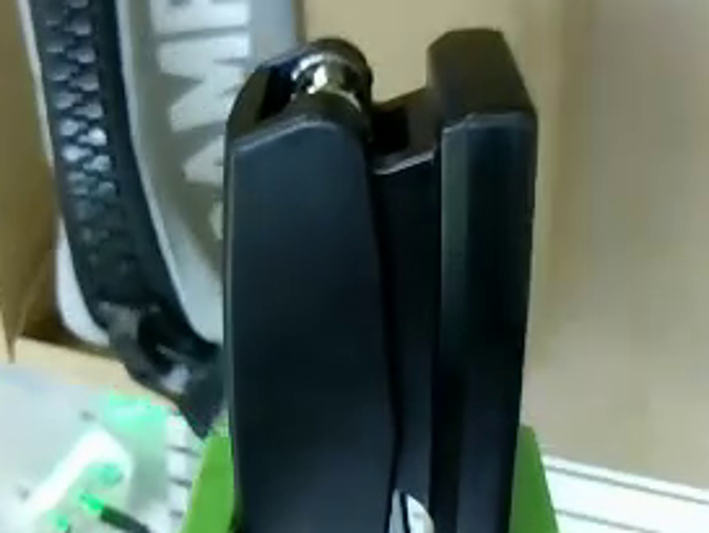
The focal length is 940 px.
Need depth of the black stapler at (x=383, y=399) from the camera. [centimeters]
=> 10.8 centimeters or so.
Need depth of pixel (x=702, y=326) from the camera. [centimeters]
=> 33.0 centimeters or so.
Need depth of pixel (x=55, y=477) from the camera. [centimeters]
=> 58.6 centimeters or so.
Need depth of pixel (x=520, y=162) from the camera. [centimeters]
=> 9.5 centimeters or so.
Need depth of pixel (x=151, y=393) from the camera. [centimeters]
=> 30.4 centimeters or so.
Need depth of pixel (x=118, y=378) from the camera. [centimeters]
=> 32.0 centimeters or so.
